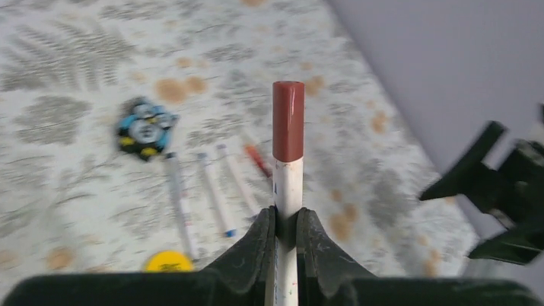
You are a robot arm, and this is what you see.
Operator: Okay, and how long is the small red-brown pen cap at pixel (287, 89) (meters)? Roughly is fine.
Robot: 0.03 meters
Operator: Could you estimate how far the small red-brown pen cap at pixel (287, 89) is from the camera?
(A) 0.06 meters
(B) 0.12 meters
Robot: B
